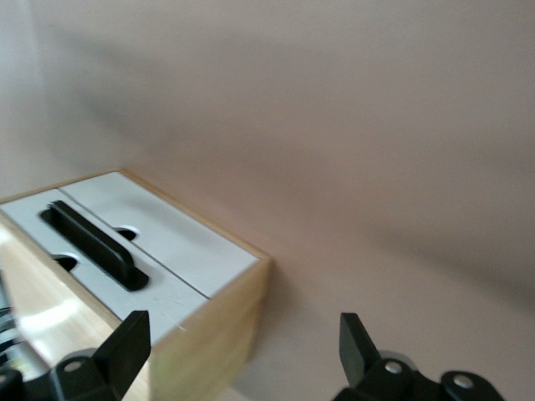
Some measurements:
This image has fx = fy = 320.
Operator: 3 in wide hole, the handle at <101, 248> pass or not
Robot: yes
